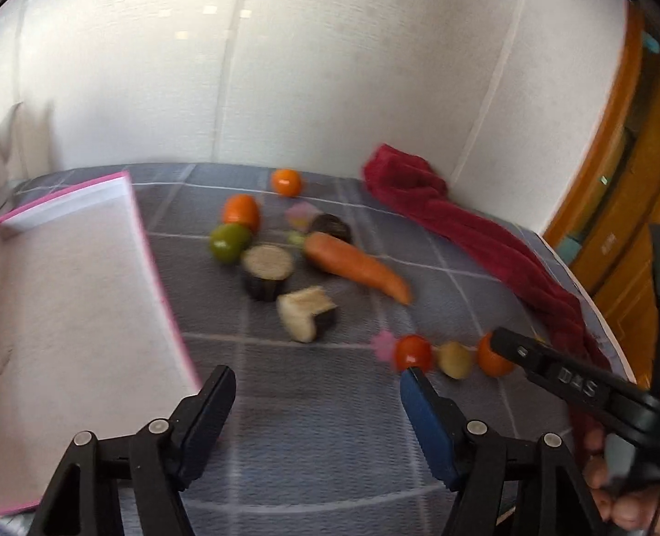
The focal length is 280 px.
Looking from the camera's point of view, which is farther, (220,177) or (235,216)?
(220,177)

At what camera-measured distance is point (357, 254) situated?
235 mm

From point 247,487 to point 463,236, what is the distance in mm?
340

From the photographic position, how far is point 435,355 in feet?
0.663

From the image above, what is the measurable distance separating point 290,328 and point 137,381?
0.345ft

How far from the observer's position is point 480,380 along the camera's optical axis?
194mm

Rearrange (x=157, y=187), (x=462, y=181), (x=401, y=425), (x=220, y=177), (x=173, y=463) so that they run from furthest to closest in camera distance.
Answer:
(x=462, y=181)
(x=220, y=177)
(x=157, y=187)
(x=401, y=425)
(x=173, y=463)

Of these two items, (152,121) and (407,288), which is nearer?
(407,288)

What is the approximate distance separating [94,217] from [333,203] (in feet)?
0.926

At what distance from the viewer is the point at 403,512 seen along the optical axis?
4.29 inches

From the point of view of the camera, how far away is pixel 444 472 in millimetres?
58

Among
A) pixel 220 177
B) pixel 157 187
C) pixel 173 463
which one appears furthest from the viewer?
pixel 220 177

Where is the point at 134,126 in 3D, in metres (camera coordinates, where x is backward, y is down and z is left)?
(-0.300, -0.214, 0.276)

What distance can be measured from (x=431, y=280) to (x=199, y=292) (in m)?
0.217

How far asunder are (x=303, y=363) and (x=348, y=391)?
3.4cm

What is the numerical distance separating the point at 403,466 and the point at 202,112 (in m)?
0.441

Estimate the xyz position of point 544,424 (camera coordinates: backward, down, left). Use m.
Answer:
(-0.172, 0.134, -0.198)

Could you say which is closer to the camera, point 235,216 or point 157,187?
point 235,216

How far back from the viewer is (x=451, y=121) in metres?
0.387

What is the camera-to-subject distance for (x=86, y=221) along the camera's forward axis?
21.2cm

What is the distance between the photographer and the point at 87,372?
4.57 inches

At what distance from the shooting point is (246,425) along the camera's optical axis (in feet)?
0.430

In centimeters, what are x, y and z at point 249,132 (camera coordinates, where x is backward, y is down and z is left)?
(-35.8, -19.4, 11.1)
